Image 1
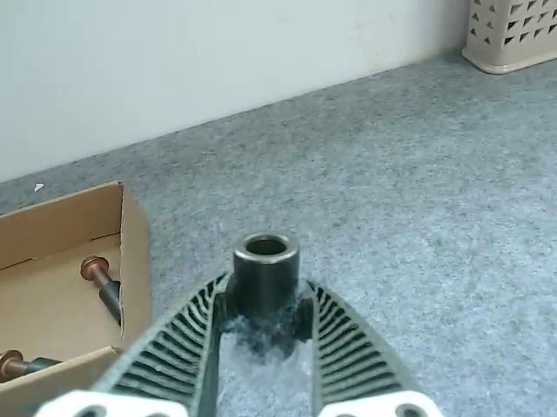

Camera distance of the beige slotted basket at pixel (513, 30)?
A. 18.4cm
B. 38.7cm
B
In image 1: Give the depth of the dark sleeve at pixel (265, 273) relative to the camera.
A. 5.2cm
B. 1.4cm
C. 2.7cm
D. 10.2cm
D
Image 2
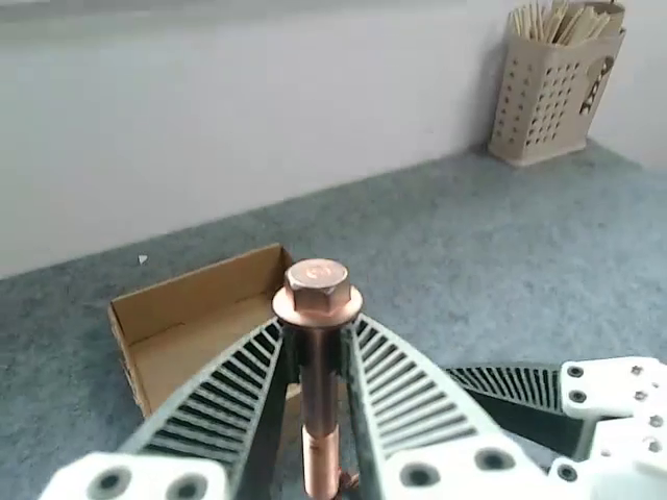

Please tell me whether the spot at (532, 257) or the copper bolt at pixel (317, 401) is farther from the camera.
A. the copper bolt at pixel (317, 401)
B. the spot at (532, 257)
B
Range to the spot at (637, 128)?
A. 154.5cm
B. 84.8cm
B
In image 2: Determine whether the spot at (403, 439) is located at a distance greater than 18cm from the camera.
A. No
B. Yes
A
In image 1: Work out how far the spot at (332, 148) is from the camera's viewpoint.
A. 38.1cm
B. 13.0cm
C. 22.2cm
A
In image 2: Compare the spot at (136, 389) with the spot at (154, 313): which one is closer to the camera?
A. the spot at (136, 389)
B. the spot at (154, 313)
A
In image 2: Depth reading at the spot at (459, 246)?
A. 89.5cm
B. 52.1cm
B
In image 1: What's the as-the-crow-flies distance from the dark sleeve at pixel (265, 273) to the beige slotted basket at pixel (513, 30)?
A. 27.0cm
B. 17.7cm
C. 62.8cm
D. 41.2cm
D
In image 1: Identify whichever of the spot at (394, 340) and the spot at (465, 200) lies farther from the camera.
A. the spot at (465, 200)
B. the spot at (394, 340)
A
